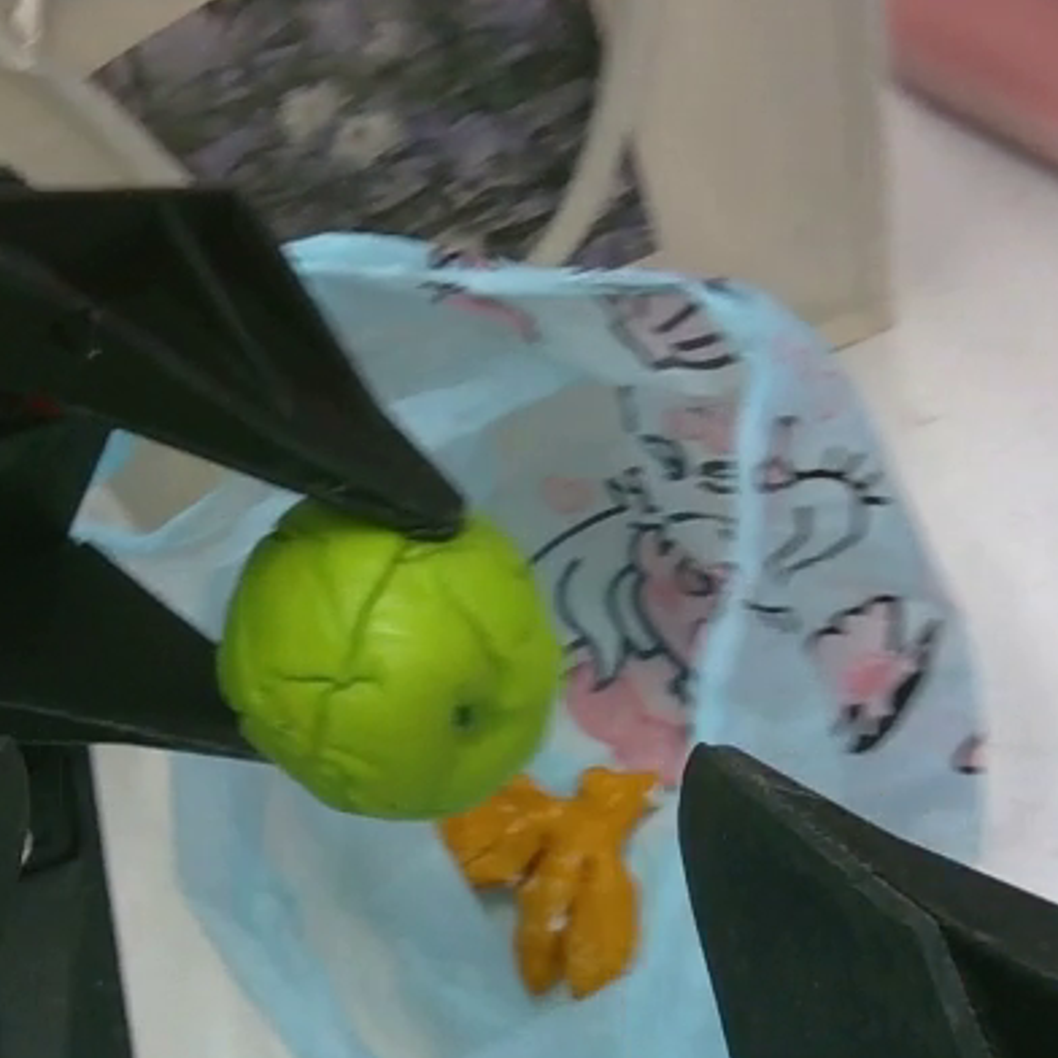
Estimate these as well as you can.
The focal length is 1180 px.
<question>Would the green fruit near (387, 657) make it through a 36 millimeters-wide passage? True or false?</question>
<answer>False.</answer>
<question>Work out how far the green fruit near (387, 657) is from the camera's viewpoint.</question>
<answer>Somewhere near 211 millimeters.</answer>
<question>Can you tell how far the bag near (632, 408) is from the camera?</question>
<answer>Roughly 380 millimeters from the viewpoint.</answer>
